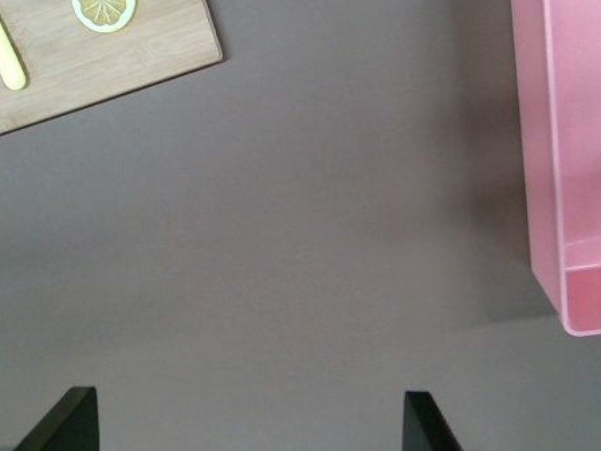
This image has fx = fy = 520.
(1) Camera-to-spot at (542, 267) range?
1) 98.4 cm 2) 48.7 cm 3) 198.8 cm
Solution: 2)
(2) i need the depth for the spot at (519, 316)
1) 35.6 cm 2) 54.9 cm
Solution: 2)
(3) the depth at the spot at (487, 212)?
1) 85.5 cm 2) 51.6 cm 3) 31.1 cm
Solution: 2)
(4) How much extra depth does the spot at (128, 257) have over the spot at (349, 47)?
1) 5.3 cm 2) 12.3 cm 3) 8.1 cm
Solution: 3)
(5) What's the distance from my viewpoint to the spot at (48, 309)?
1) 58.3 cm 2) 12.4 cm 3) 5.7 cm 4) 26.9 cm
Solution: 1)
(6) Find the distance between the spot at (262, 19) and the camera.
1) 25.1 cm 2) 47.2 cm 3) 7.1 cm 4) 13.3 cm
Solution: 2)
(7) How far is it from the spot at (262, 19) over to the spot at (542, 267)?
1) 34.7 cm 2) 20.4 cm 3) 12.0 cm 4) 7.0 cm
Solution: 1)
